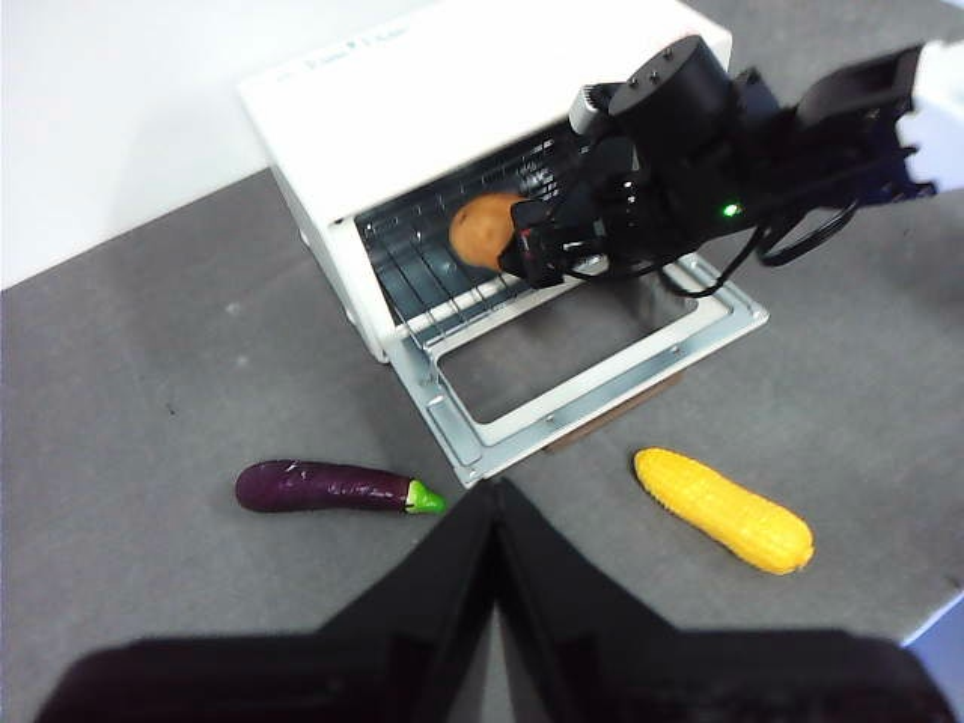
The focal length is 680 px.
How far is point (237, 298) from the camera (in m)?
0.720
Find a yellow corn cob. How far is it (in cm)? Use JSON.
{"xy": [723, 511], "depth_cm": 48.7}
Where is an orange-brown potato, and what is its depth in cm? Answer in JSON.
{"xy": [485, 231], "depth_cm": 53.3}
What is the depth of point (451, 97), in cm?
52.6
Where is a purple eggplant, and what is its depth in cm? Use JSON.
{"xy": [326, 485], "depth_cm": 54.0}
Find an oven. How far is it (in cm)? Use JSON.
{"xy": [452, 62], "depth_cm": 55.2}
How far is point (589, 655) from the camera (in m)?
0.056
